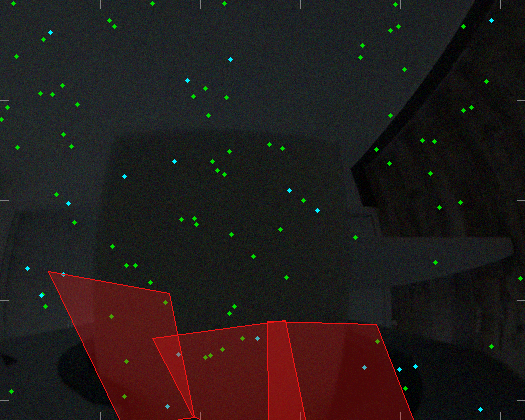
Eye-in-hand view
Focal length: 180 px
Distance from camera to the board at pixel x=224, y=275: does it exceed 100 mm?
no

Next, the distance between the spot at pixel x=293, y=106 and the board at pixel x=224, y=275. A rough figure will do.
approximately 784 mm

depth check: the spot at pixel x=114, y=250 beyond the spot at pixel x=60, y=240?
no

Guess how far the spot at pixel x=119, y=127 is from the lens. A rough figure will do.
approximately 573 mm

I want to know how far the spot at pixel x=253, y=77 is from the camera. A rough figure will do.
approximately 564 mm

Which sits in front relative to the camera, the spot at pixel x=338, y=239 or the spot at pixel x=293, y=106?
the spot at pixel x=338, y=239

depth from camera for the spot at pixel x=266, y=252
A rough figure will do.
approximately 63 mm

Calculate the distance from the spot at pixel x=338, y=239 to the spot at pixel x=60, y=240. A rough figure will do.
approximately 1232 mm

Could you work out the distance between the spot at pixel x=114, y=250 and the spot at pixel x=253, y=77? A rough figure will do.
approximately 709 mm

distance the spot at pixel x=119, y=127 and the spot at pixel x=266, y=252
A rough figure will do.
approximately 873 mm

